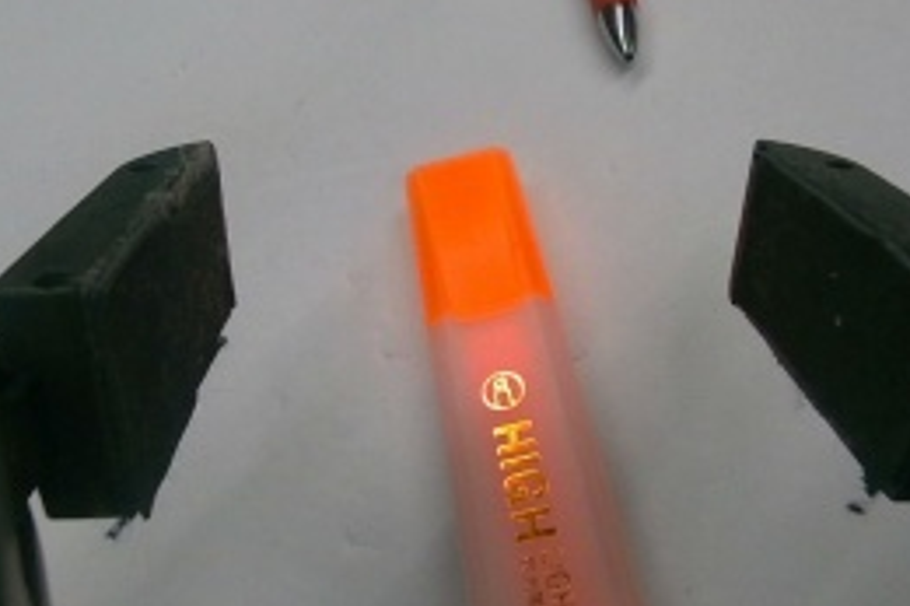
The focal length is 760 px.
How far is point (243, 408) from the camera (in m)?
0.150
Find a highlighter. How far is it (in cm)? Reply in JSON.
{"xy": [544, 548], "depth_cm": 10.8}
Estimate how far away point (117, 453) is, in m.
0.078
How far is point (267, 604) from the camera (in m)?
0.126
